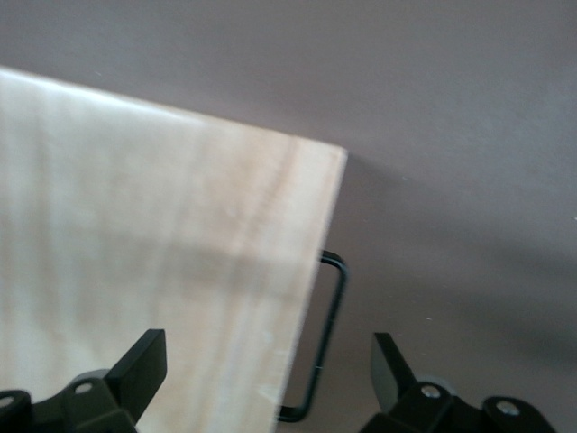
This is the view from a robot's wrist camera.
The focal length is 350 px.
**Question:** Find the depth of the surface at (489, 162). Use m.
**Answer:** 0.417

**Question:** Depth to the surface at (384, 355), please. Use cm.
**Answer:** 12.8

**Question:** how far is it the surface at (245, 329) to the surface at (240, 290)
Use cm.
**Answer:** 3.0

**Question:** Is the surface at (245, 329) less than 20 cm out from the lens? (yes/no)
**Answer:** no

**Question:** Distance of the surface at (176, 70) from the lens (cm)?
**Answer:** 40.7

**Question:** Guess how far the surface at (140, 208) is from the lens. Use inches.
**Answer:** 8.9

